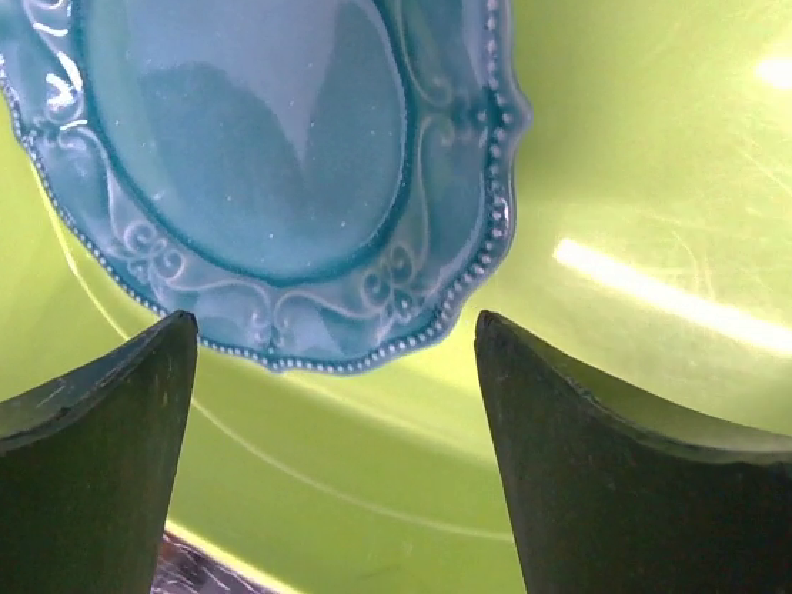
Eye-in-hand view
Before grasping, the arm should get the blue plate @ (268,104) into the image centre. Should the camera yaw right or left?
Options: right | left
left
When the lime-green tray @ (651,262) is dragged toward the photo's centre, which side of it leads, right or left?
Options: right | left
left
